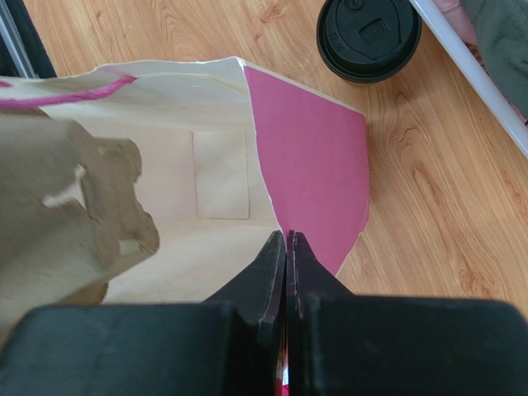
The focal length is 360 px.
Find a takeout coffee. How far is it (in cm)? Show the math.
Position in the image: (369, 37)
Opposite edges: (317, 41), (418, 41)
Size in pixels = 418 - 317 = 101 px
Actual size: about 8.6 cm
Depth = focal length * actual size / size in pixels = 360 * 8.6 / 101 = 30.7 cm
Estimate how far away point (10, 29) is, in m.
0.459
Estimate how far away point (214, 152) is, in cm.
39.0
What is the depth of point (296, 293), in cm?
8.1
